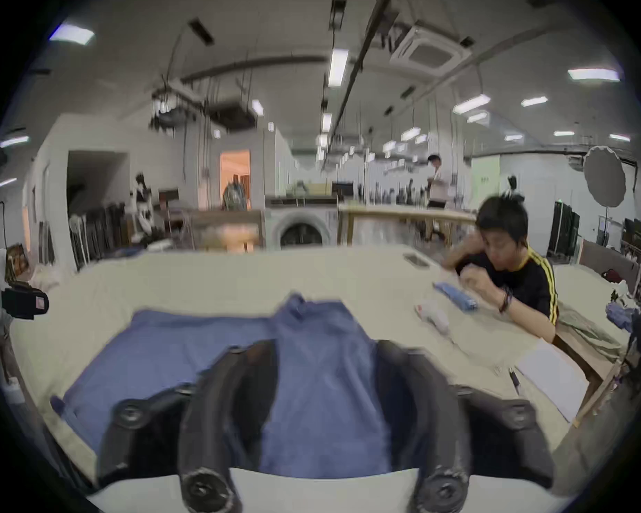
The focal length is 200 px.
Measured from the camera, is pixel (177,160) farther than pixel (170,350)? Answer yes or no.
Answer:
Yes.
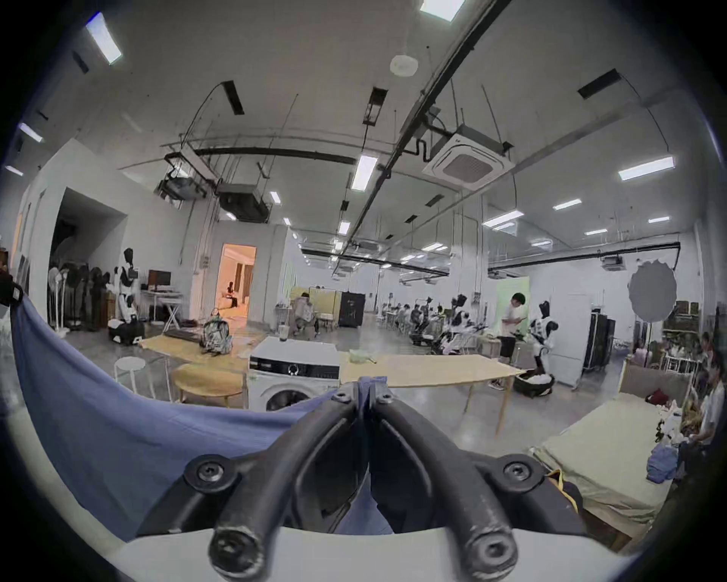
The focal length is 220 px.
Measured from the camera, is pixel (443,223) farther than pixel (191,258)? Answer yes or no.
Answer:
Yes.
